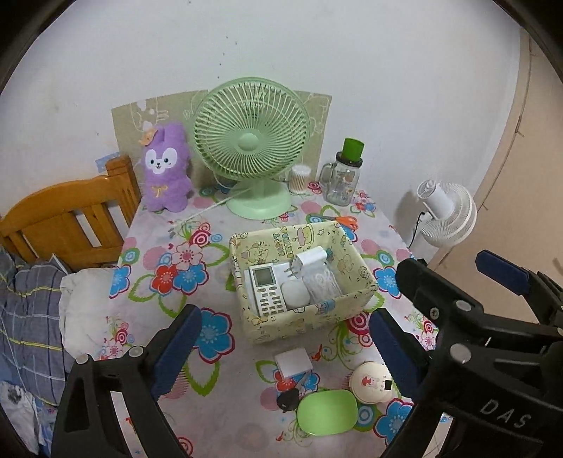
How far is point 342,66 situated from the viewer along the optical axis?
41.4 cm

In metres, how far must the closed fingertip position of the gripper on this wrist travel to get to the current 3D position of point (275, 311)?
0.212

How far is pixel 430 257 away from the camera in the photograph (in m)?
1.345

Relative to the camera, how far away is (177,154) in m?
0.439

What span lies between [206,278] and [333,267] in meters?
0.243

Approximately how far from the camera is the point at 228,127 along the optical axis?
31.0 cm

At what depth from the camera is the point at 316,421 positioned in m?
0.230

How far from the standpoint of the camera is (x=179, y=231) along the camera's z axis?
1.521 feet

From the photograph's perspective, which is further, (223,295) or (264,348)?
(223,295)

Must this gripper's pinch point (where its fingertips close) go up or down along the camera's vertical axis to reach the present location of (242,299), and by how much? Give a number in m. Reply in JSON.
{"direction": "down", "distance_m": 0.032}

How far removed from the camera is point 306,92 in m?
0.463

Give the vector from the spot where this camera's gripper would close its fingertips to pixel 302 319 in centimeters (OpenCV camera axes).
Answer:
(2.3, 5.8, 13.4)

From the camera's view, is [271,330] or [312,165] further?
[312,165]

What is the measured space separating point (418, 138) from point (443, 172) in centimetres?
30.2

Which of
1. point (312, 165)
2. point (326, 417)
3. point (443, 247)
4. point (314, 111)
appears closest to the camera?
point (326, 417)

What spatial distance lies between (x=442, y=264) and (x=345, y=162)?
1225mm

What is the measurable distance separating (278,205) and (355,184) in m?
0.217

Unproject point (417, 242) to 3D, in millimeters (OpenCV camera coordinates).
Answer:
(853, -27, 1194)

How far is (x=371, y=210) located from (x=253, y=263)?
0.403 m

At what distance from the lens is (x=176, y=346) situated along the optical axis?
0.081 m

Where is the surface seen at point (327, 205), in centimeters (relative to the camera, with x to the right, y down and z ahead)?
(12.1, -11.3, 58.7)

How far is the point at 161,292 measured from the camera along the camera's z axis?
35.4 centimetres

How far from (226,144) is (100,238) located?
621mm

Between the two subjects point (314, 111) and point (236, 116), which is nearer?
point (236, 116)

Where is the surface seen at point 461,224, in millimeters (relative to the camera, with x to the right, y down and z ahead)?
(662, -83, 604)

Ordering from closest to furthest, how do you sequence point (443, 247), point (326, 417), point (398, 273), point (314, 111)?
point (398, 273), point (326, 417), point (314, 111), point (443, 247)

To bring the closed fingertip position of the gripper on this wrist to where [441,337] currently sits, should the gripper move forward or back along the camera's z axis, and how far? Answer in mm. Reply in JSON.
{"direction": "back", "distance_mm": 78}
